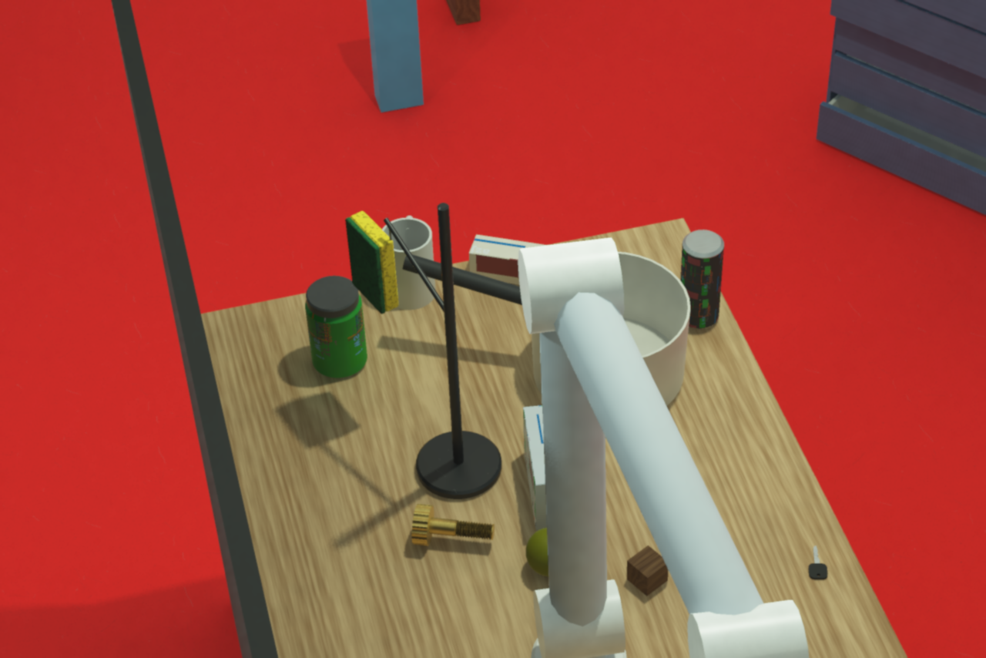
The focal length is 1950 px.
Length of the straight line joining the bolt located at 444,527 and the sponge located at 372,262 (feet)? No need to be exact. 1 ft
Length of the straight line joining the spot at 712,555 and the key located at 817,568 (feet)? No need to be exact. 2 ft
Length of the straight line joining the cube located at 647,570 and the spot at 856,470 (feet)? No need to be exact. 3 ft
